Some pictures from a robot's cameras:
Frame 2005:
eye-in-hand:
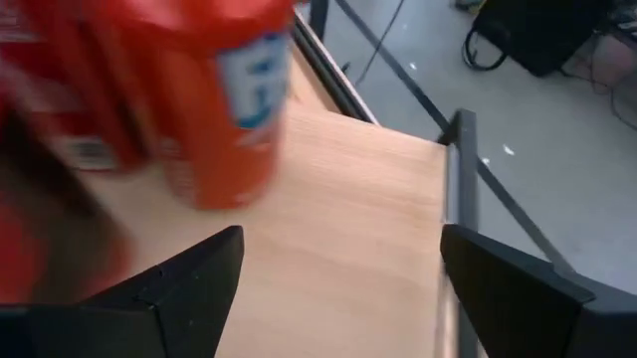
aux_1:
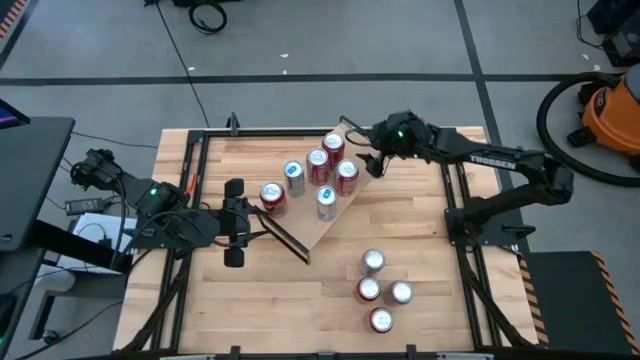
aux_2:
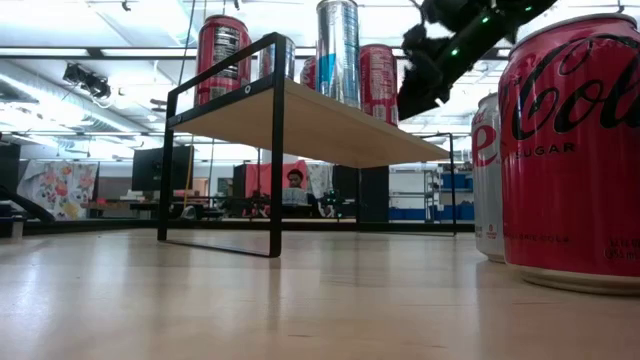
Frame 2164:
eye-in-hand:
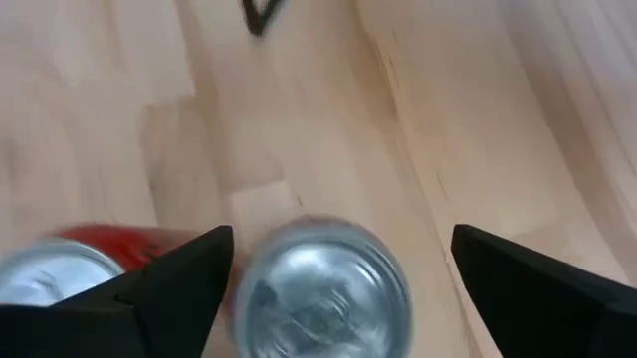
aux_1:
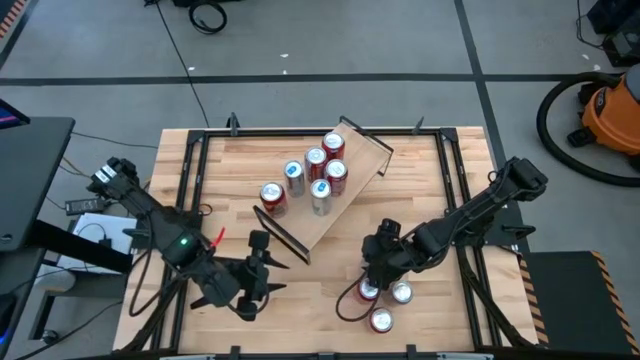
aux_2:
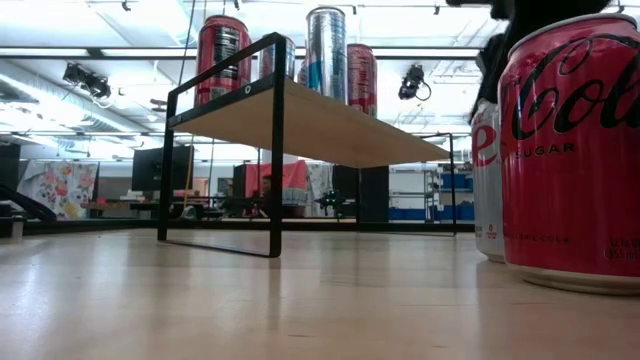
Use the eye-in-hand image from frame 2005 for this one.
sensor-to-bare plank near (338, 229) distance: 7.2 in
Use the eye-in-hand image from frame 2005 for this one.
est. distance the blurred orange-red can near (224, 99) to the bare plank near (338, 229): 4.0 in
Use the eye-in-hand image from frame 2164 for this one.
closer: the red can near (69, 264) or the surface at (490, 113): the red can near (69, 264)
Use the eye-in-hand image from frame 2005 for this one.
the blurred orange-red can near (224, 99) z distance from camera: 4.3 in
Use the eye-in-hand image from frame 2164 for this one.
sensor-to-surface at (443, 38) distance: 10.1 in
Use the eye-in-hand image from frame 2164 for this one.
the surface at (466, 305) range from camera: 8.5 in
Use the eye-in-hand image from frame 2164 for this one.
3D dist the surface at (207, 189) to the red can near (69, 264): 5.1 in
